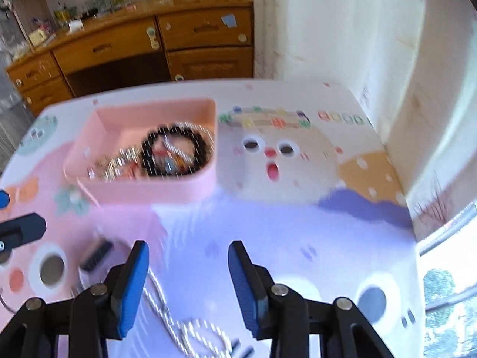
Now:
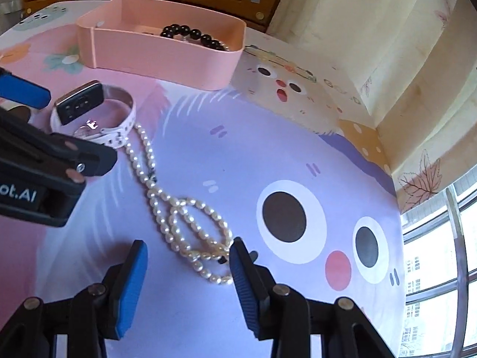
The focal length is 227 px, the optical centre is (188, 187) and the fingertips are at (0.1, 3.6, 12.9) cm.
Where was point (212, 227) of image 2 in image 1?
[217, 340]
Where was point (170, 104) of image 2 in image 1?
[167, 234]
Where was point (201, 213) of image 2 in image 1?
[208, 331]
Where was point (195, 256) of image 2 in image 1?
out of view
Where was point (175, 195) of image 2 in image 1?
[182, 319]
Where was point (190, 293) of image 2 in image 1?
out of view
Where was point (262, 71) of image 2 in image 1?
[249, 145]
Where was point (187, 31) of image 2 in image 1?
[167, 132]
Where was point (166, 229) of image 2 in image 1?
[182, 347]
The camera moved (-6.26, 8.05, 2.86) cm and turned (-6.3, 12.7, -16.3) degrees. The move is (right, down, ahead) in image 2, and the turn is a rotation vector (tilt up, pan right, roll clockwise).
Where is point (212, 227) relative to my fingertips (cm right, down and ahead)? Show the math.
Same point in image 1: (217, 340)
Lens distortion: large, but it has little effect on this depth
Without the rotation = (217, 340) rotated by (6.3, -12.7, 16.3) degrees = (128, 303)
Shift in x = 128 - 212 = -84 px
Pixels from centre = 128 - 188 = -60 px
Depth = (focal length * move right - pixels from centre * move ahead) / shift = (227 * (-6.26) - (-60) * 2.86) / (-84) = (-1421.02 - (-171.6)) / (-84) = -1249.42 / (-84) = 14.9 cm
Right of the camera = (x - centre x) * depth / focal length = (212 - 188) * 14.9 / 227 = 1.6 cm
Down from the camera = (y - centre y) * depth / focal length = (227 - 187) * 14.9 / 227 = 2.6 cm
Offset = (right, down, depth) - fingertips = (1.6, 2.6, 14.9) - (0.1, 3.6, 12.9) = (1.5, -1.0, 2.0) cm
Between the fingers? no
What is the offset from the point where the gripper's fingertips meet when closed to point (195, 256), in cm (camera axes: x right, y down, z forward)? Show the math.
Same point in image 1: out of view, so can't triangulate
Depth by eye ~ 12.9 cm
Right of the camera ~ 0.4 cm
Down from the camera ~ 4.1 cm
Offset = (right, down, depth) - fingertips = (0.4, 4.1, 12.9) - (0.1, 3.6, 12.9) = (0.3, 0.5, 0.0) cm
Between the fingers? yes
